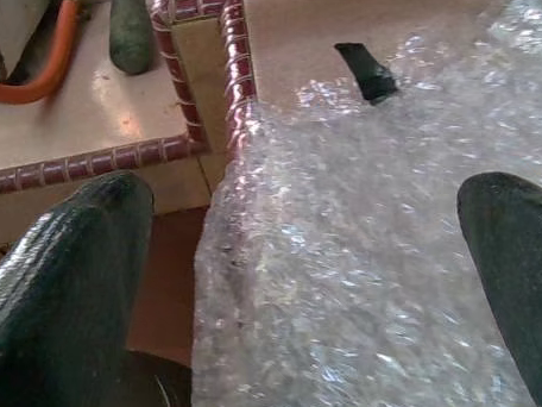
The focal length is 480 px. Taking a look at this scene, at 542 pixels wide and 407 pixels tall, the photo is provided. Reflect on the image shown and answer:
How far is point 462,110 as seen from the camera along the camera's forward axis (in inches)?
5.78

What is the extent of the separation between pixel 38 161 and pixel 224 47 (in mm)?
214

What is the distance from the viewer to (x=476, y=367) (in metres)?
0.097

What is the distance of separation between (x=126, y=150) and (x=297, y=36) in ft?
0.653

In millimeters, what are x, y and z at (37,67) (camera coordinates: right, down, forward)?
(-240, -140, 488)

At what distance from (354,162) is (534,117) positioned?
0.053 metres

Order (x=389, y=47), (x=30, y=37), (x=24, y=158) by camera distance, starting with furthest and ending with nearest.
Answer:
(x=30, y=37)
(x=24, y=158)
(x=389, y=47)

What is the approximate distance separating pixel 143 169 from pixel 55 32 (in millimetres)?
216

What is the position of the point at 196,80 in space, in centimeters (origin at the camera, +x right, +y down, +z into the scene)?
(-5.3, -8.8, 33.8)

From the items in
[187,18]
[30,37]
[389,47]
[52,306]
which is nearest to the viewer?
[52,306]

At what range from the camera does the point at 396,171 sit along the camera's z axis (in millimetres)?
140

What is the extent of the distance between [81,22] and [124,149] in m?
0.253

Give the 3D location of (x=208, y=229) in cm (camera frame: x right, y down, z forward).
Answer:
(-2.2, 0.9, 16.8)

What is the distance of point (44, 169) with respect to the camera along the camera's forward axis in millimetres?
394

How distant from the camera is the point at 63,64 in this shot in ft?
1.532

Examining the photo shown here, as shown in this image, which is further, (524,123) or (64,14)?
(64,14)

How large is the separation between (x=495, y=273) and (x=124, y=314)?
2.60 inches

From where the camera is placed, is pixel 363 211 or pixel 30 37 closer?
pixel 363 211

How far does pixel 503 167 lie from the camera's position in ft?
0.411

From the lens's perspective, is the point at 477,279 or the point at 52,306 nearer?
the point at 52,306

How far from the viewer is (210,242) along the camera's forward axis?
0.162 meters

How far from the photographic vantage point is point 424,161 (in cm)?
13.9

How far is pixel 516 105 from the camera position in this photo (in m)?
0.137
